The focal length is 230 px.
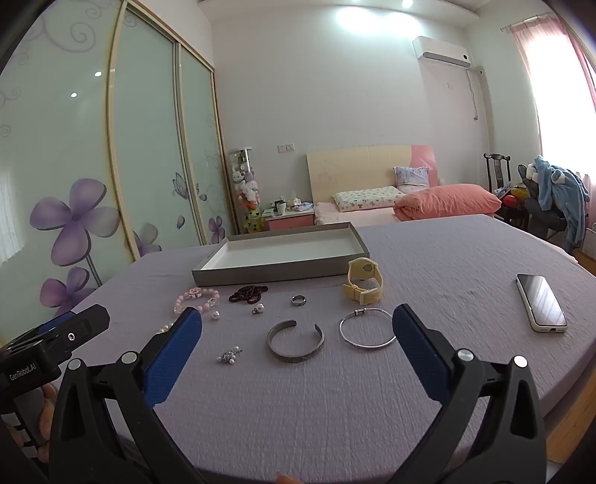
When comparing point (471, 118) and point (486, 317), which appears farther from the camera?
point (471, 118)

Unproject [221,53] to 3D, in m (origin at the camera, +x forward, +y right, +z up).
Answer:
(1.926, -0.895, 2.233)

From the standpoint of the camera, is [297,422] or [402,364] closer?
[297,422]

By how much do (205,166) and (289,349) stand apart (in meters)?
1.966

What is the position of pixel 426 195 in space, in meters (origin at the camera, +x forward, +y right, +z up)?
(1.298, 0.837, 0.300)

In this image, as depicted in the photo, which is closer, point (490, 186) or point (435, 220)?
point (435, 220)

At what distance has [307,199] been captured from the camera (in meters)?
2.465

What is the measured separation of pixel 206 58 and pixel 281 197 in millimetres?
1837

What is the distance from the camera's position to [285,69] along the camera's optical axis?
2.013 meters

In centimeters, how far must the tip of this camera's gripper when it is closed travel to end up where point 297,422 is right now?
11.7

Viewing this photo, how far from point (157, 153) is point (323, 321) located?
1.439 metres

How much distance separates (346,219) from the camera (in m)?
1.795

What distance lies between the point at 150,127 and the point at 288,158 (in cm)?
151.0

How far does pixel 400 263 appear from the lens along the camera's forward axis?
1.270 ft

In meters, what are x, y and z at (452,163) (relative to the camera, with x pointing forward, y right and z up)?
(2.254, 1.929, 0.974)

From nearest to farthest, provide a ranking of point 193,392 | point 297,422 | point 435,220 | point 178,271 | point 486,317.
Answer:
point 297,422, point 193,392, point 486,317, point 178,271, point 435,220

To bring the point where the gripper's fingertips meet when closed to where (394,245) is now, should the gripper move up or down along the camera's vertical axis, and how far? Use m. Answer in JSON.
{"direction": "up", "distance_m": 0.028}

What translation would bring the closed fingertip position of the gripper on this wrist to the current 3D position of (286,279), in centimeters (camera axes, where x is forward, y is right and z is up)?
(26.1, -1.9, -2.7)

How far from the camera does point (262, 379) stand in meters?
0.200

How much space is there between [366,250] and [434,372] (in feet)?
1.094

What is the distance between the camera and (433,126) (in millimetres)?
2132

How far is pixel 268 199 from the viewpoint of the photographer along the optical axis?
2.476 metres

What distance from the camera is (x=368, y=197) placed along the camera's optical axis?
2.002 metres

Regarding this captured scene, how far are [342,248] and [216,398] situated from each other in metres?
0.384

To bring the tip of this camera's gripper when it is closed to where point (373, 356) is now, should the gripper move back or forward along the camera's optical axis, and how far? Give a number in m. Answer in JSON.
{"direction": "forward", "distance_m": 0.078}

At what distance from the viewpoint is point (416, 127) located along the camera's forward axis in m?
2.160

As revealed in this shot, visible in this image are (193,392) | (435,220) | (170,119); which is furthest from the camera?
(170,119)
